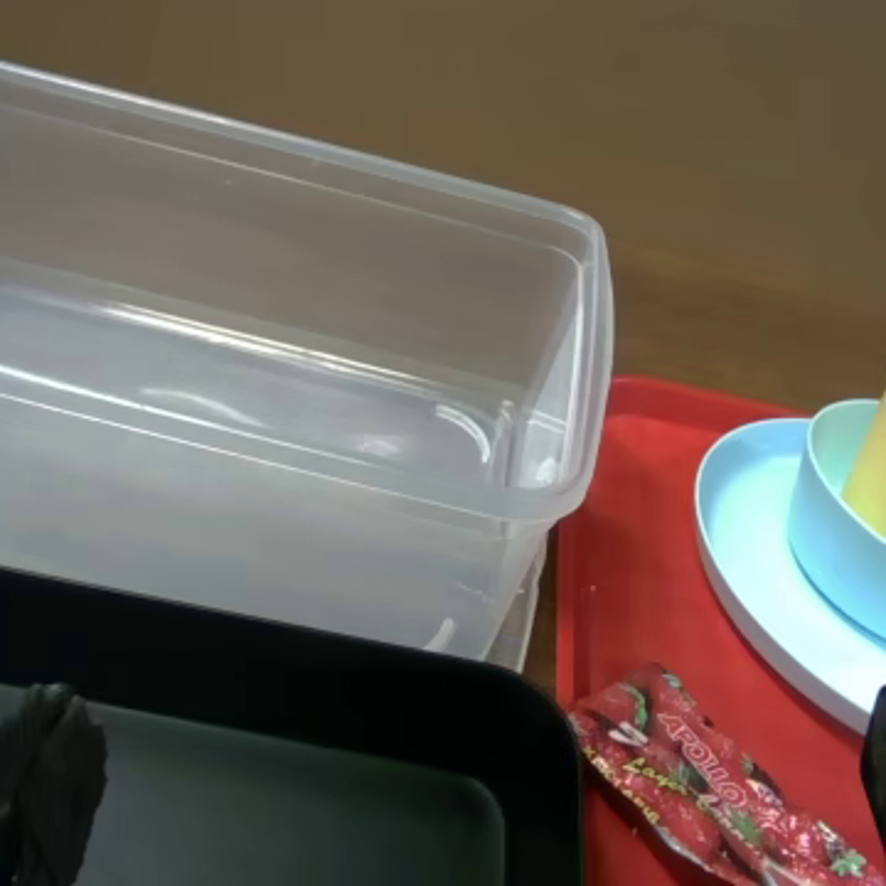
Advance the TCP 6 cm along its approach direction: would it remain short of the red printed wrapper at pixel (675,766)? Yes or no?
Yes.

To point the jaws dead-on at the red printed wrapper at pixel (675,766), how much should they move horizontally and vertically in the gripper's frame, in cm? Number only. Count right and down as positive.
(5.8, 12.2)

